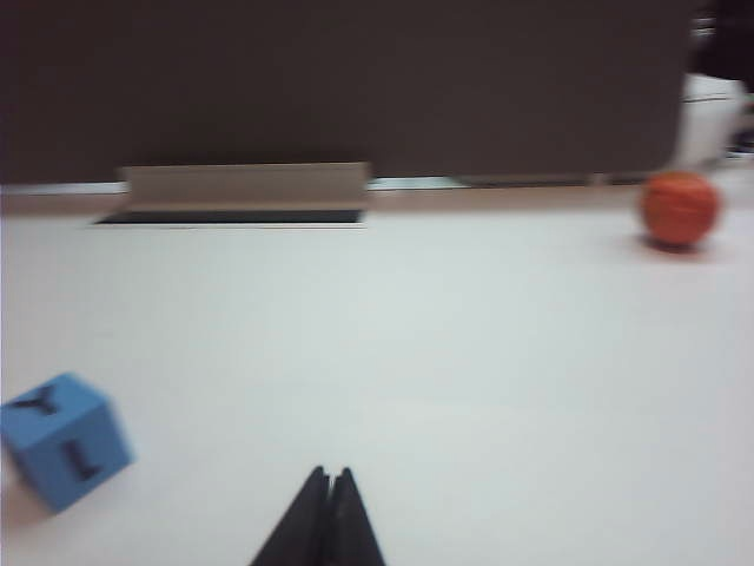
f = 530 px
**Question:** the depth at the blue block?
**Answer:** 29.0cm

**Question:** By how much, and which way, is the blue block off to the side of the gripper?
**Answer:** 16.5cm left

